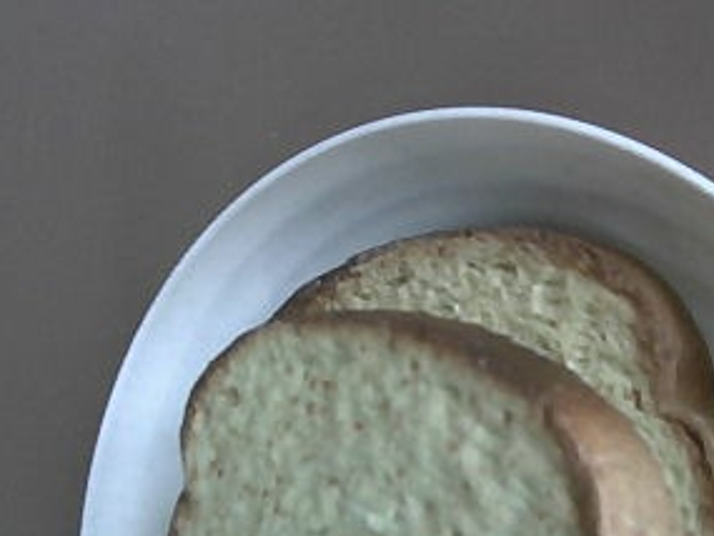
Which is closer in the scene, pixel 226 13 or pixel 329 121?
pixel 329 121

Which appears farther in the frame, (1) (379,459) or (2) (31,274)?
(2) (31,274)

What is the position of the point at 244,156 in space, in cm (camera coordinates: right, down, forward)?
(-2.7, -2.7, 28.4)

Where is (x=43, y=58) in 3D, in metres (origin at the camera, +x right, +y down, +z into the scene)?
(-0.088, -0.059, 0.339)

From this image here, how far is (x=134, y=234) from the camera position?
12.21 inches

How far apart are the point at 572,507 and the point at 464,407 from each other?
0.065 feet

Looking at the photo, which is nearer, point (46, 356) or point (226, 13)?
point (226, 13)

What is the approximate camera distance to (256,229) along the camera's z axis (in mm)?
248

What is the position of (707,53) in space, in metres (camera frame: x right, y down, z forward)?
(0.064, -0.039, 0.206)

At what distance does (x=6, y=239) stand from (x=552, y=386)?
241mm

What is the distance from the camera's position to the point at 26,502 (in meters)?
0.339

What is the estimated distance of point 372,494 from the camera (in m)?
0.156

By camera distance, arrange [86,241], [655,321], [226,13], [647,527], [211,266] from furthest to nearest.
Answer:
[86,241] > [226,13] > [211,266] > [655,321] > [647,527]

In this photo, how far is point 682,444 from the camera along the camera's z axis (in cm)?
18.5

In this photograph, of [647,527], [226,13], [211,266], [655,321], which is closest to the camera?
[647,527]

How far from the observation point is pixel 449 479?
148 mm

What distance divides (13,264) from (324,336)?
8.00 inches

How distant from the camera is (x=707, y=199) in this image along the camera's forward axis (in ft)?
0.578

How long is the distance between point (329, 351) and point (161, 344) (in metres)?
0.109

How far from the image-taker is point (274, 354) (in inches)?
6.79

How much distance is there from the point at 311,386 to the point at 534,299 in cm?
5.5

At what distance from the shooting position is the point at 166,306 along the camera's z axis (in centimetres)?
26.2

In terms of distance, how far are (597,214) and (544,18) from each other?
4.8 centimetres
